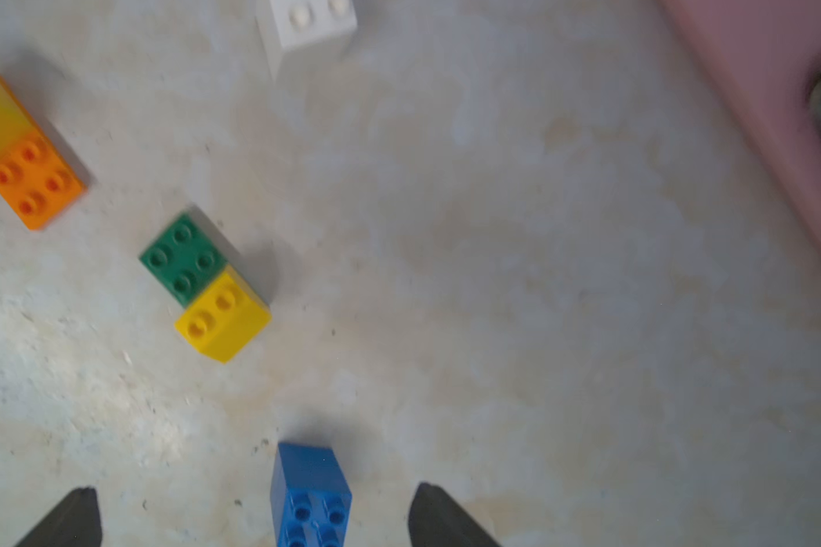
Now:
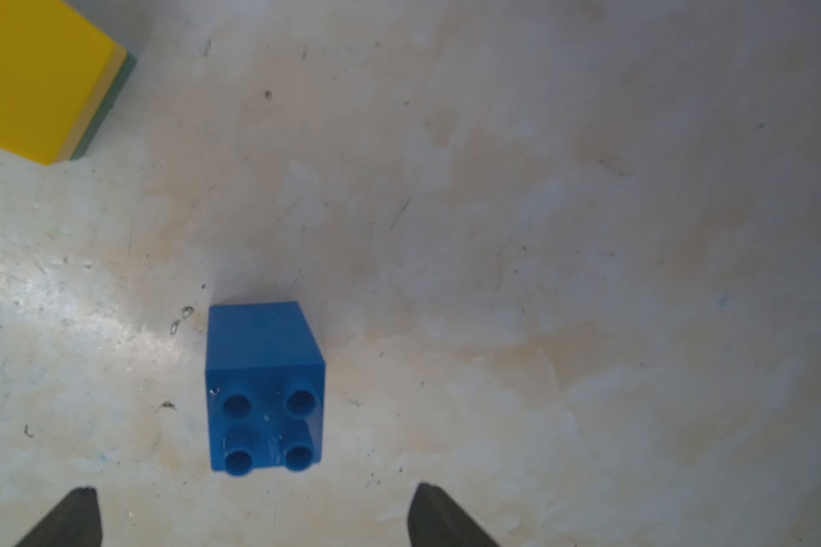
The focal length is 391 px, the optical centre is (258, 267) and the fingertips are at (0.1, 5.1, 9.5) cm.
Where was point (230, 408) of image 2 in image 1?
[299, 513]
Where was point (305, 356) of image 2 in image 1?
[342, 488]
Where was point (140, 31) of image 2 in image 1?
[272, 293]
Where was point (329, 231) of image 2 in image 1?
[356, 408]
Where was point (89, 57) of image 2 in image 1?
[259, 320]
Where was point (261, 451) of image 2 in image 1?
[310, 543]
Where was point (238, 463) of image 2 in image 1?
out of view
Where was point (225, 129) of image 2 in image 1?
[307, 346]
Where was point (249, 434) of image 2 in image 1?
[304, 532]
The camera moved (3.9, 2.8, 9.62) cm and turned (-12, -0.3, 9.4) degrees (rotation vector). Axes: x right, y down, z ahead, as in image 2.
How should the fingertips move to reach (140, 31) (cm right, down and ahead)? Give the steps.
In image 1: (272, 293)
Lens distortion: small, but non-square pixels can throw off triangulation
Estimated depth: about 10.4 cm
Right of the camera: about -3.1 cm
Down from the camera: about -5.9 cm
From the fingertips = (right, down, depth) - fingertips = (-3.1, -5.9, 10.4) - (0.1, 5.1, 9.5) = (-3.2, -11.0, 0.9) cm
Between the fingers? no
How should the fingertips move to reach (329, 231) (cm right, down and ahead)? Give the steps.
In image 1: (356, 408)
Lens distortion: small, but non-square pixels can throw off triangulation
Estimated depth: about 12.8 cm
Right of the camera = (x - centre x) * depth / focal length = (329 - 258) * 12.8 / 391 = 2.3 cm
Down from the camera = (y - centre y) * depth / focal length = (231 - 267) * 12.8 / 391 = -1.2 cm
From the fingertips = (right, down, depth) - fingertips = (2.3, -1.2, 12.8) - (0.1, 5.1, 9.5) = (2.2, -6.3, 3.3) cm
Between the fingers? no
